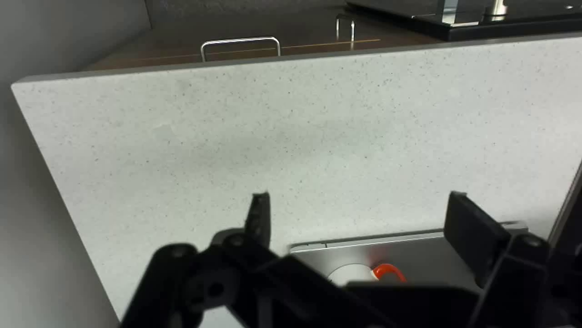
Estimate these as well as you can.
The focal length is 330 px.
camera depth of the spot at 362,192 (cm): 45.1
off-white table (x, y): 318,136
